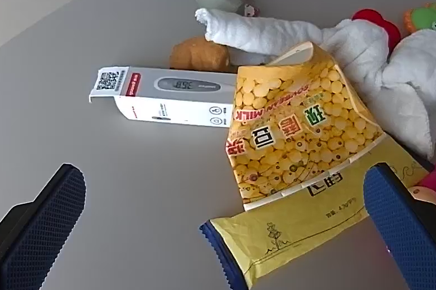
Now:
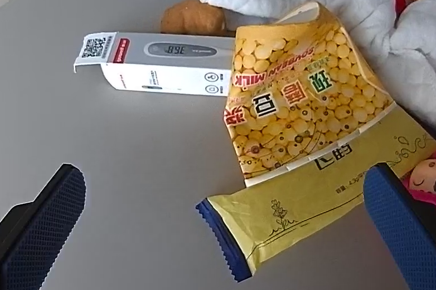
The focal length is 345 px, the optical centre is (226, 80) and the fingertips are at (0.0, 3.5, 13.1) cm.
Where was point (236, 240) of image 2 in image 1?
[235, 258]
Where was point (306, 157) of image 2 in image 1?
[300, 184]
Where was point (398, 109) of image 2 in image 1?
[388, 140]
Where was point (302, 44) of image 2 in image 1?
[297, 83]
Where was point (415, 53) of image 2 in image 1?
[406, 87]
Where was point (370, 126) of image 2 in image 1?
[360, 156]
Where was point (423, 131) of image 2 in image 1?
[412, 159]
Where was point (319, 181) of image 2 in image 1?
[311, 206]
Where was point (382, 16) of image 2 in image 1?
[375, 52]
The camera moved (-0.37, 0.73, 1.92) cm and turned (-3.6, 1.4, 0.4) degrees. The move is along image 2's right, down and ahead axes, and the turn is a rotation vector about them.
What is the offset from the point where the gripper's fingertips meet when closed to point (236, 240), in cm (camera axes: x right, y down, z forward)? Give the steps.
Same point in image 1: (235, 258)
Lens distortion: too large to triangulate
Estimated depth ≈ 15.2 cm
Right of the camera ≈ 0.5 cm
Down from the camera ≈ 7.7 cm
From the fingertips = (right, down, depth) − fingertips = (0.5, 7.7, 15.2) − (0.0, 3.5, 13.1) = (0.5, 4.2, 2.1) cm
Between the fingers? no
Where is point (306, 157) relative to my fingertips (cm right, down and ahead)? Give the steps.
Same point in image 1: (300, 184)
Lens distortion: small
Without the rotation = (300, 184) rotated by (3.6, -1.4, -0.4) degrees = (291, 160)
Disparity in x = 291 − 306 = -15 px
Pixels from centre = 291 − 226 = 65 px
Depth = (focal length × move right − pixels from centre × move ahead) / disparity = (345 × (-0.37) − 65 × 1.92) / (-15) = (-127.65 − 124.8) / (-15) = -252.45 / (-15) = 16.8 cm
Right of the camera ≈ 4.1 cm
Down from the camera ≈ 3.9 cm
From the fingertips = (right, down, depth) − fingertips = (4.1, 3.9, 16.8) − (0.0, 3.5, 13.1) = (4.1, 0.4, 3.7) cm
Between the fingers? no
